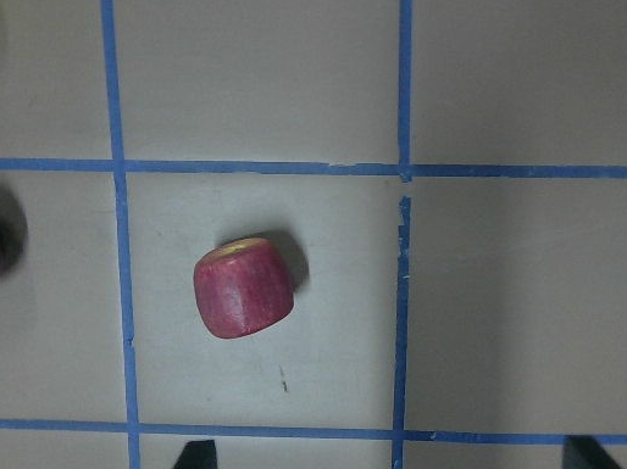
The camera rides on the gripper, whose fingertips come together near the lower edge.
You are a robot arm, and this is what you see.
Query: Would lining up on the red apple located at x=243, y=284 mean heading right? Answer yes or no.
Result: No
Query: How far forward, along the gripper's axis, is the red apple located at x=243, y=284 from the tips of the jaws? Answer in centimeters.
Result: I'd say 27.6 centimeters.
